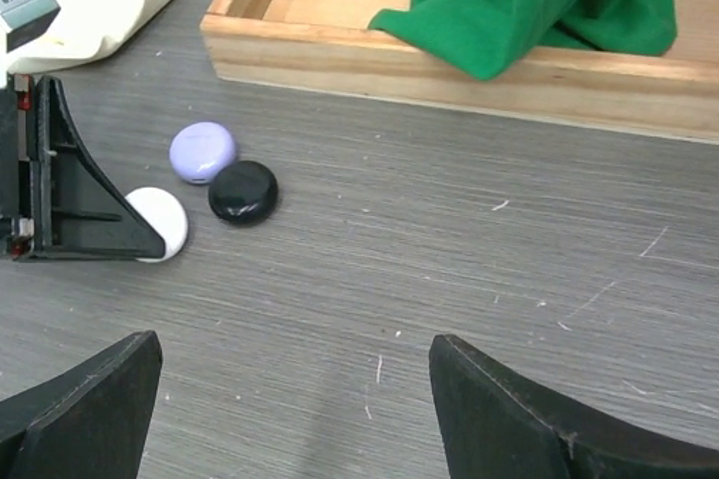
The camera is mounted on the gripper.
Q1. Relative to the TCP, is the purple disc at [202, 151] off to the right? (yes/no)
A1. No.

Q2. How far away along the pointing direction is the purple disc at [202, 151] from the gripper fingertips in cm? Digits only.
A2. 24.2

